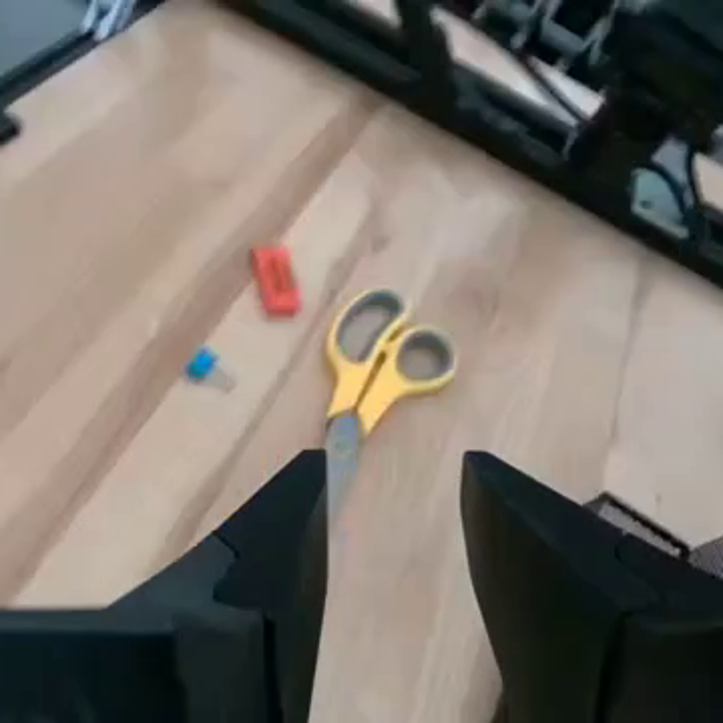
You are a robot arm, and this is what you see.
I need the approach-axis distance from the fingertips to the yellow-handled scissors at column 374, row 372. No need to be exact. Reply in plain English.
Answer: The approach depth from the fingertips to the yellow-handled scissors at column 374, row 372 is about 0.24m.
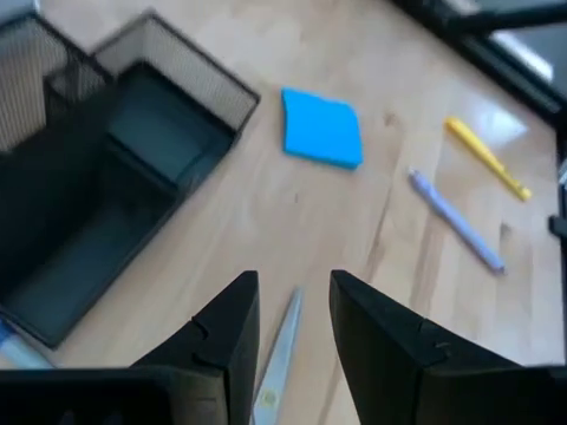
I need the approach-axis distance from the fingertips to the blade. No need to be exact. Reply in plain English.
Answer: The approach depth from the fingertips to the blade is about 0.11m.
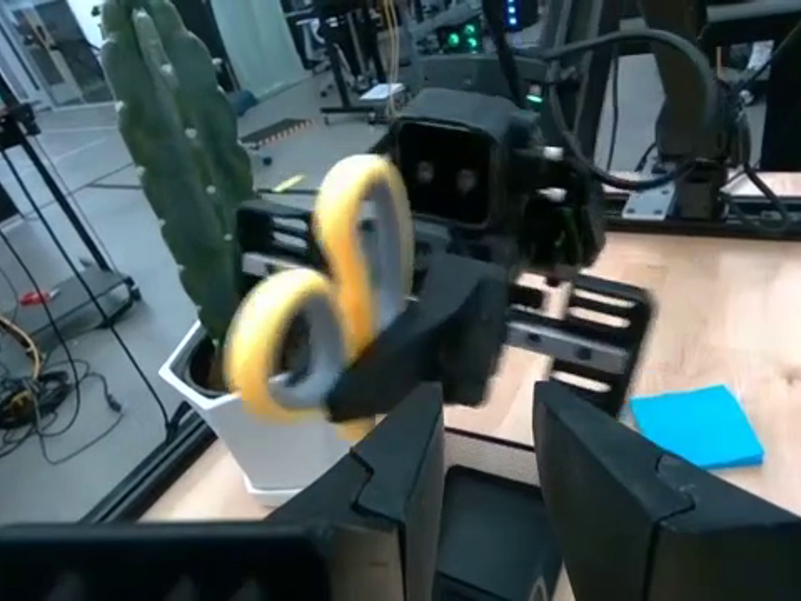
I need the approach-axis distance from the fingertips to the cactus. No need to be exact. Reply in plain English.
Answer: The approach depth from the fingertips to the cactus is about 0.21m.
